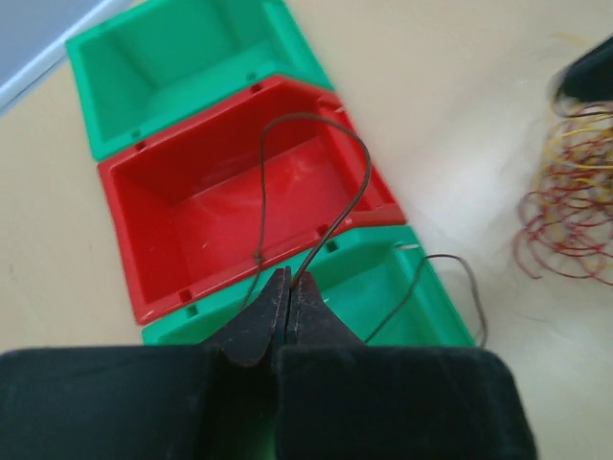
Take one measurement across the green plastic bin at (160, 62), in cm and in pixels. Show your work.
Physical span ≈ 17.9 cm
Edge pixels: (79, 94), (296, 26)
Apparent span = sqrt((296 - 79)^2 + (94 - 26)^2) = 227 px
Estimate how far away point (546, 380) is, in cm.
24.3
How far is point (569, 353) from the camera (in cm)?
24.5
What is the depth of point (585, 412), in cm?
23.5
